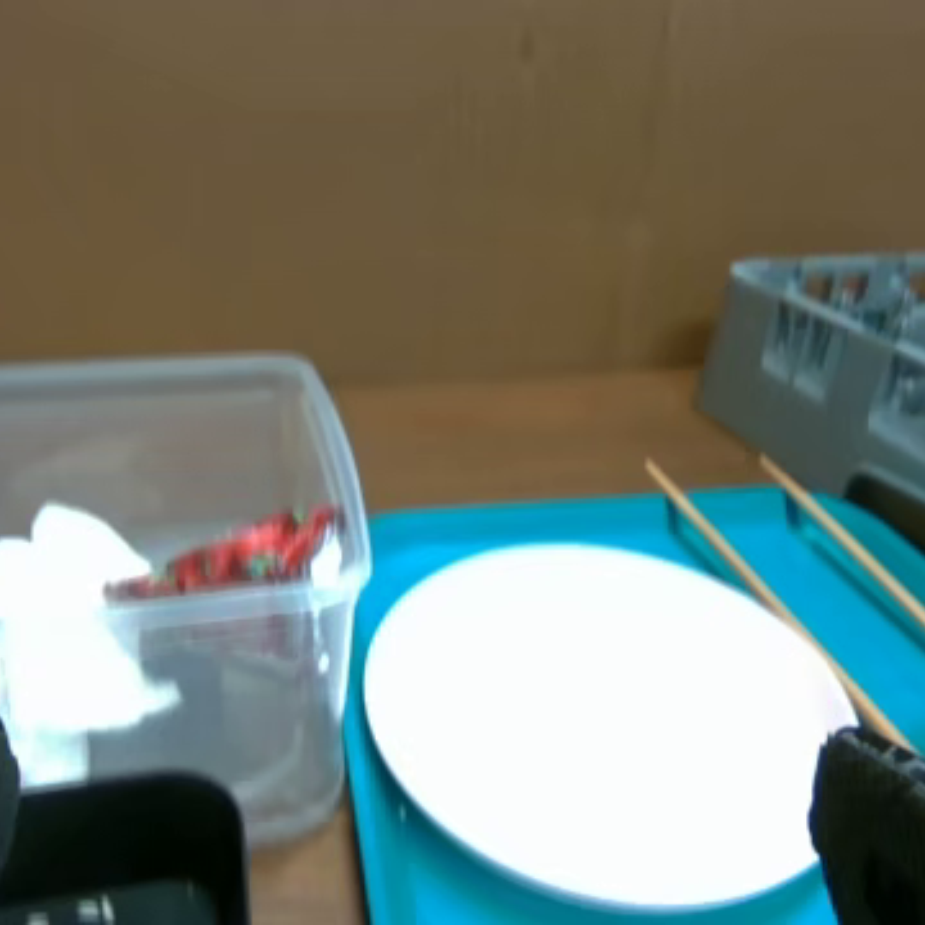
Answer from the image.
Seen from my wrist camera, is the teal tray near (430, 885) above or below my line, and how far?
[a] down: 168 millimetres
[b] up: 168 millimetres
[a]
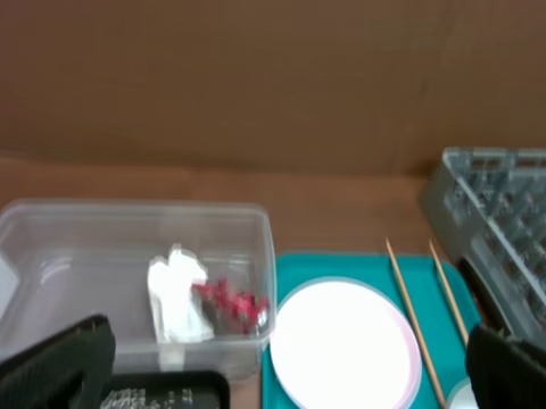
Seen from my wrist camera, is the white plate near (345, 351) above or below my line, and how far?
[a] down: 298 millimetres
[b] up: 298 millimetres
[a]
